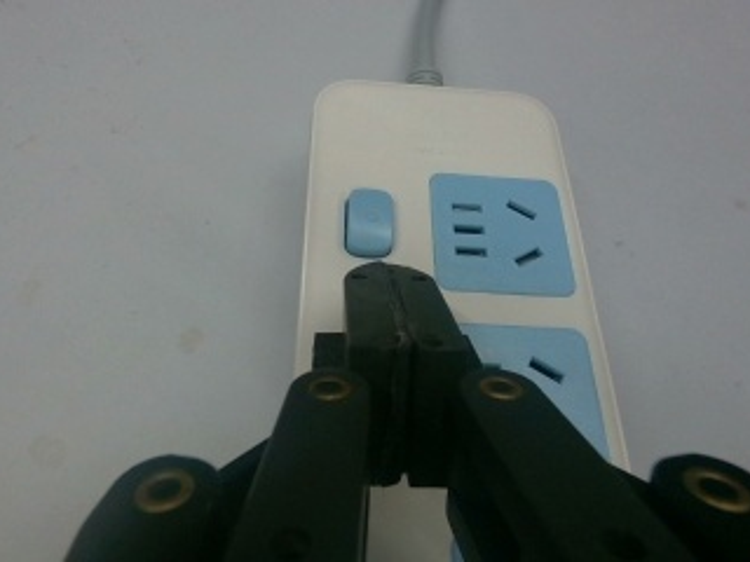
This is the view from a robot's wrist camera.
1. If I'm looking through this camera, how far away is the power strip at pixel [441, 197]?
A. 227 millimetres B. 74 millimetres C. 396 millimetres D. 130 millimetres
D
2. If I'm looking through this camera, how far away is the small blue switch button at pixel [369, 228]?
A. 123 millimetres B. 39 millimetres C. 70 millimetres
A
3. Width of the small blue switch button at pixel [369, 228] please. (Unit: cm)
1.1 centimetres.
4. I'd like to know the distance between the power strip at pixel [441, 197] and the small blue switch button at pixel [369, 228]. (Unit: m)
0.022 metres.
